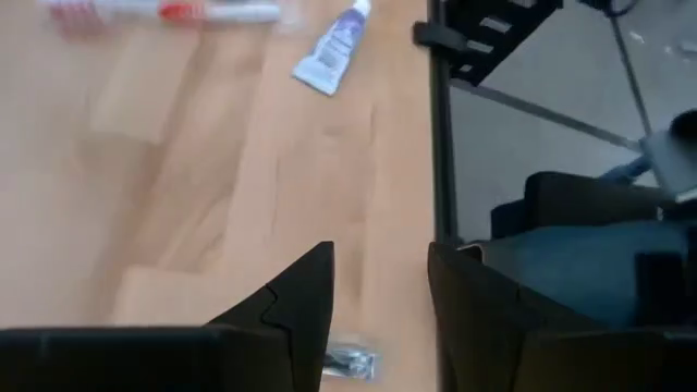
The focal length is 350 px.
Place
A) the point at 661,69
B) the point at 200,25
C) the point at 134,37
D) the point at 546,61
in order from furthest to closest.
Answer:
the point at 661,69
the point at 546,61
the point at 200,25
the point at 134,37

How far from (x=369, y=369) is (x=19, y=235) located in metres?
0.207

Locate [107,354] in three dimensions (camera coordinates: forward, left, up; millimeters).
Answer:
(35, 24, -15)

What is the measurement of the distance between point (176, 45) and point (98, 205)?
13.0 cm

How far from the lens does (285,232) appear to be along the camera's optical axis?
9.10 inches

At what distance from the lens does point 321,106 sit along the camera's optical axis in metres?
0.277

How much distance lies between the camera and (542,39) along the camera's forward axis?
1.881 meters

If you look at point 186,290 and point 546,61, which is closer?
point 186,290

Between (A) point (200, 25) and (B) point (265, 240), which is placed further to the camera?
(A) point (200, 25)

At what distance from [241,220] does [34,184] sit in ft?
0.374

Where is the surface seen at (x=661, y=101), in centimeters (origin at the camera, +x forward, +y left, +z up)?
(201.2, -178.8, 56.1)

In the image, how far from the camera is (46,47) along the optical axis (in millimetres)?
227

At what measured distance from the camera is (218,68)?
261mm

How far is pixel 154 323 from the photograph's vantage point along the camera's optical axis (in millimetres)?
190

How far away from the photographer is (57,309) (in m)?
0.179

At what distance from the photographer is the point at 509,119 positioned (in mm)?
1549

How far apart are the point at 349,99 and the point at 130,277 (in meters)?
0.197

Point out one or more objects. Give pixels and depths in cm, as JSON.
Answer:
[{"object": "foil packet", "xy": [349, 359], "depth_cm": 20.6}]
